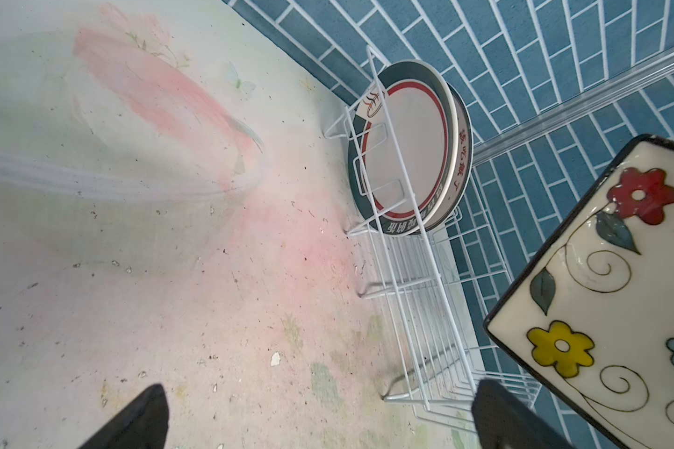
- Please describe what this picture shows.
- The picture shows round plates in a white wire rack on a pale, stained surface, beside a blue tiled wall and a cream dish with a dark rim, painted with red and yellow flowers.
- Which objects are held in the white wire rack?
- Round plates are held in the white wire rack.
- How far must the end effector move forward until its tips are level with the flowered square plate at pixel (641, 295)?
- 148 mm.
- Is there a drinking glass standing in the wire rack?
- No, there is no drinking glass in the wire rack.
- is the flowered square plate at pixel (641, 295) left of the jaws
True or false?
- False.
